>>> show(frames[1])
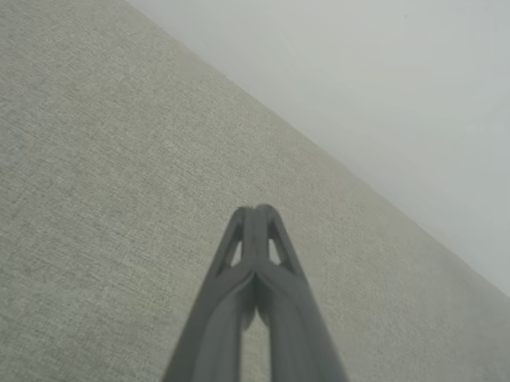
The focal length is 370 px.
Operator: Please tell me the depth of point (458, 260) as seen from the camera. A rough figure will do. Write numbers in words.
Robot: Fifty-one centimetres.
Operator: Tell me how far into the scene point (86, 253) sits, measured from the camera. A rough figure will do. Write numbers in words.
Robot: Twenty centimetres.
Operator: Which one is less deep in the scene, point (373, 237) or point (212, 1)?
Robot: Point (373, 237).
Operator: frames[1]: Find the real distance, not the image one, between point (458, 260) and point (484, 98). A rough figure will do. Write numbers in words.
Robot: Twenty-seven centimetres.
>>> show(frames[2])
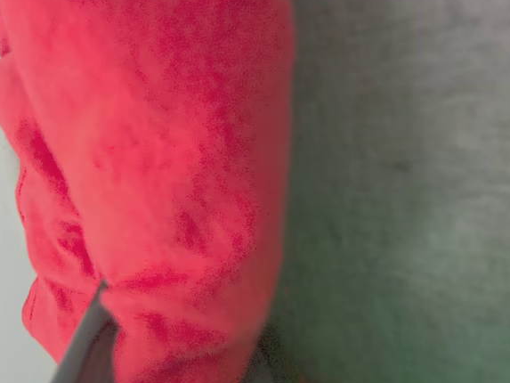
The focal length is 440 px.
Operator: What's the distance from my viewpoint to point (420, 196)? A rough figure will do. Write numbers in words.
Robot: Eight centimetres.
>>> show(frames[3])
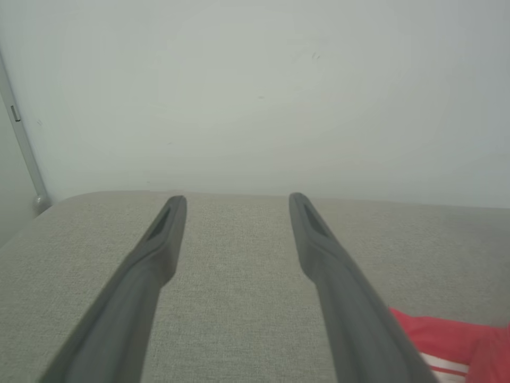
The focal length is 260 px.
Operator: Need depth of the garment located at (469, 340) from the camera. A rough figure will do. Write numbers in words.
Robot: Twenty-five centimetres.
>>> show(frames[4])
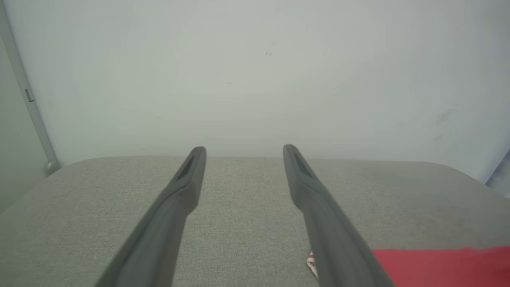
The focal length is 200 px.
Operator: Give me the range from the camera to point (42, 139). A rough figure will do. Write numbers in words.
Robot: Fifty-six centimetres.
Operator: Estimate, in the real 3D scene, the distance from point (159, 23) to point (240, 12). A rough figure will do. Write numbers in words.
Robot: Twenty-one centimetres.
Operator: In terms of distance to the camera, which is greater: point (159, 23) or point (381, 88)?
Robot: Point (381, 88).
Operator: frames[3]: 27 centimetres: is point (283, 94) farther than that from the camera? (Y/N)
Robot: Y.
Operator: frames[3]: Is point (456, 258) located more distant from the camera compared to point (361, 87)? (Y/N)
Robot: N.
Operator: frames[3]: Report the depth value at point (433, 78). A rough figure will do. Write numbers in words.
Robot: Fifty-five centimetres.
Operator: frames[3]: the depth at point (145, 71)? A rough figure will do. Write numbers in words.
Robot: Fifty-four centimetres.
